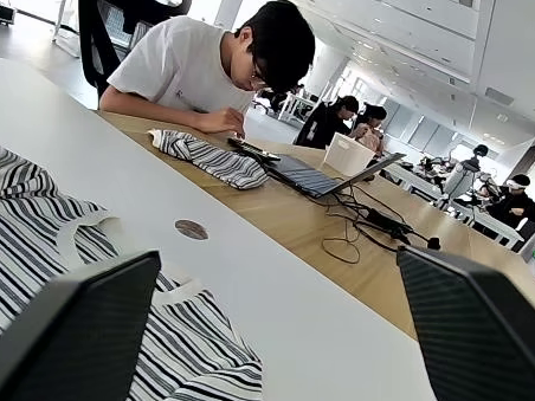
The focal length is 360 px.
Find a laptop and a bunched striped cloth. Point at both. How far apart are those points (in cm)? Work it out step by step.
Laptop: at (302, 176), depth ≈ 95.8 cm
Bunched striped cloth: at (208, 157), depth ≈ 73.0 cm
Difference in the image plane ≈ 19.7 cm
Depth difference = 95.8 - 73.0 = 22.8 cm
Straight-line distance = √(difference in the image plane² + depth difference²) = √(19.7² + 22.8²) = 30.1 cm
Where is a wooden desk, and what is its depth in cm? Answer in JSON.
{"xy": [366, 285], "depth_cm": 58.6}
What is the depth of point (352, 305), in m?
0.451
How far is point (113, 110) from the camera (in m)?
0.864
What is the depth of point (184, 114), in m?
0.912
